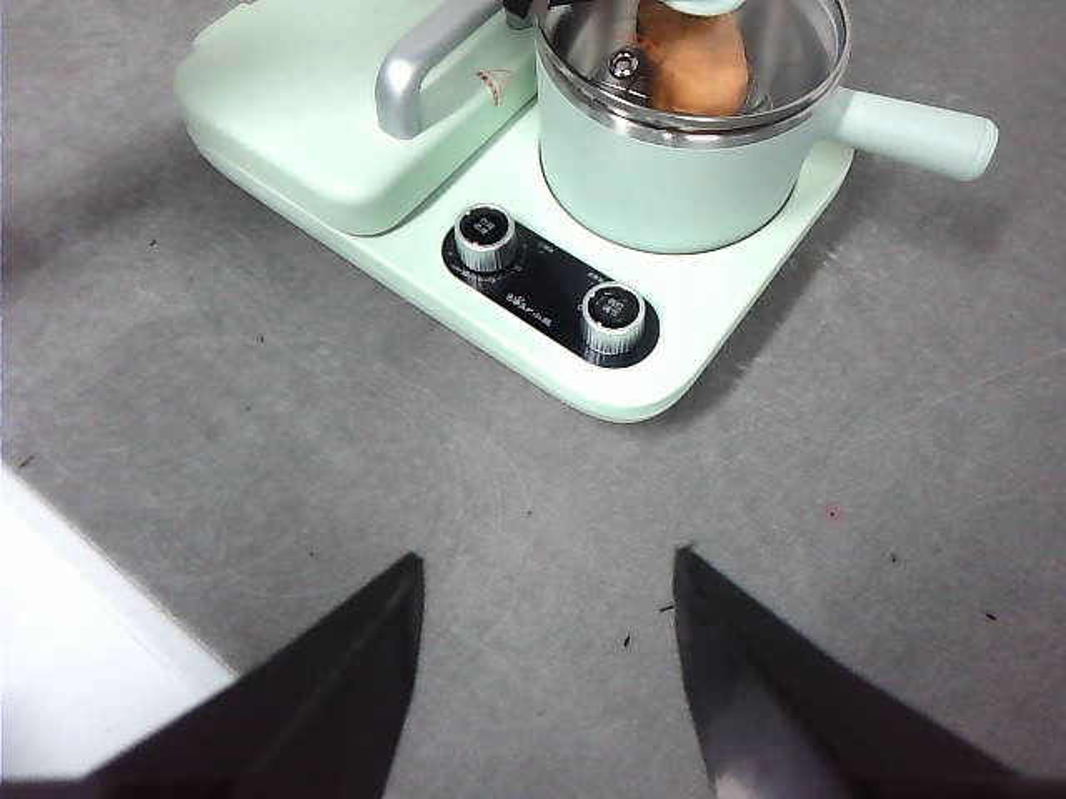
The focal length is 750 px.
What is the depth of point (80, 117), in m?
0.545
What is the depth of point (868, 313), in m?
0.468
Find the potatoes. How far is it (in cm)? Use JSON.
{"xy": [692, 64], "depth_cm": 36.9}
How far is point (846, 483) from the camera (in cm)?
41.8
